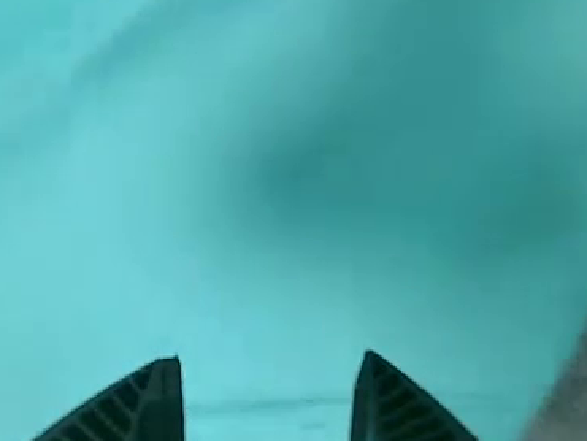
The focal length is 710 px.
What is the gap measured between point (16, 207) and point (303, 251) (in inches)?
3.46

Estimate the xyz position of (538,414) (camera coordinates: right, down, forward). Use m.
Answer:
(0.063, 0.051, 0.191)

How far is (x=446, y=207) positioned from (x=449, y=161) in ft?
0.040

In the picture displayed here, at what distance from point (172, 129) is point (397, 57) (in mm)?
64

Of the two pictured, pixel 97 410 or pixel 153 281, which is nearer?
pixel 97 410

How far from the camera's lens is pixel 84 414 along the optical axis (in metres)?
0.109

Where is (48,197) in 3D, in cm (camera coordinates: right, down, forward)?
(-7.2, -0.7, 20.7)

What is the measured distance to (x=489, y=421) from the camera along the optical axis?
0.632 feet

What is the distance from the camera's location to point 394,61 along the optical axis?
0.645ft

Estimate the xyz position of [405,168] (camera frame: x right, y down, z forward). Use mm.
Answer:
(30, -14, 196)

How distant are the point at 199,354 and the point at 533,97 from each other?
0.112m

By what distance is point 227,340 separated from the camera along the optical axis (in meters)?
0.200

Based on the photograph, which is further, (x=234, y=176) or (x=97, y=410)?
(x=234, y=176)

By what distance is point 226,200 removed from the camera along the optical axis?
7.87 inches

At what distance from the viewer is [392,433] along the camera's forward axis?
0.107 m

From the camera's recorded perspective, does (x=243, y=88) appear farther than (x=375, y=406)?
Yes

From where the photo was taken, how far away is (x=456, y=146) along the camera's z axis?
0.639 ft

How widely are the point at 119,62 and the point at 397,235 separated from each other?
93mm

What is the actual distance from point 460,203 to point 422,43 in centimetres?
4.3

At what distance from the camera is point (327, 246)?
0.624ft

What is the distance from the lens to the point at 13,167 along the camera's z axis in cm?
20.9
